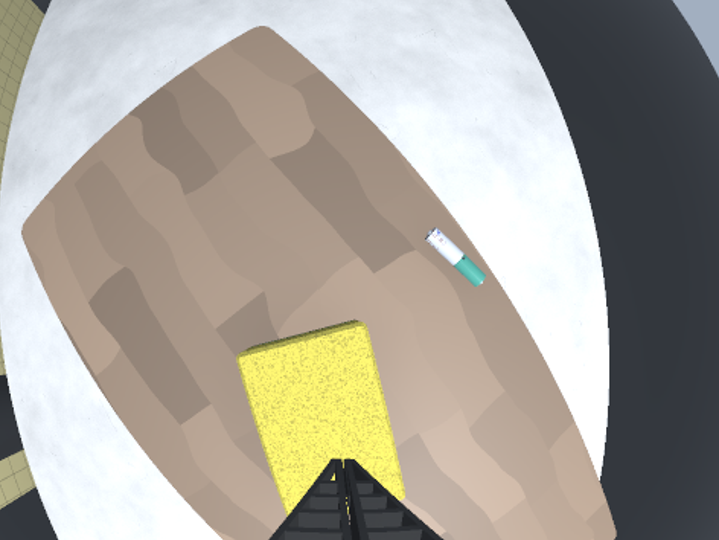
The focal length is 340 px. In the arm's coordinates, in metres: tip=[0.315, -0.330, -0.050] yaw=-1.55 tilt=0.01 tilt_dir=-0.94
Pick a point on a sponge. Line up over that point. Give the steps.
Sponge: pixel (320, 408)
Going straight down, the gripper lands at: (338, 433)
Error right in the image ≈ -0.010 m
Error up in the image ≈ 0.014 m
Image right, in the arm's axes = (cos(yaw), sin(yaw)) = (cos(-1.55), sin(-1.55)) = (0.021, -1.000)
Image up, in the arm's axes = (-sin(yaw), cos(yaw)) = (1.000, 0.021)
Move = error right × image right + error up × image up = -0.010 × (0.021, -1.000) + 0.014 × (1.000, 0.021) = (0.014, 0.010) m
Target = tip + move = (0.315, -0.330) + (0.014, 0.010) = (0.329, -0.320) m
Distance to move = √(0.014² + 0.010²) = 0.017 m
Lined up already (within 0.02 m)? 0.017 < 0.02, so yes
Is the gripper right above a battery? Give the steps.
Battery: pixel (456, 257)
Going straight down, the gripper lands at: (338, 433)
Error right in the image ≈ 0.070 m
Error up in the image ≈ 0.098 m
Image right, in the arm's axes = (cos(yaw), sin(yaw)) = (cos(-1.55), sin(-1.55)) = (0.021, -1.000)
Image up, in the arm's axes = (-sin(yaw), cos(yaw)) = (1.000, 0.021)
Move = error right × image right + error up × image up = 0.070 × (0.021, -1.000) + 0.098 × (1.000, 0.021) = (0.099, -0.068) m
Target = tip + move = (0.315, -0.330) + (0.099, -0.068) = (0.414, -0.398) m
Distance to move = √(0.099² + (-0.068)²) = 0.120 m
Lined up (within 0.02 m)? 0.120 ≥ 0.02, so no
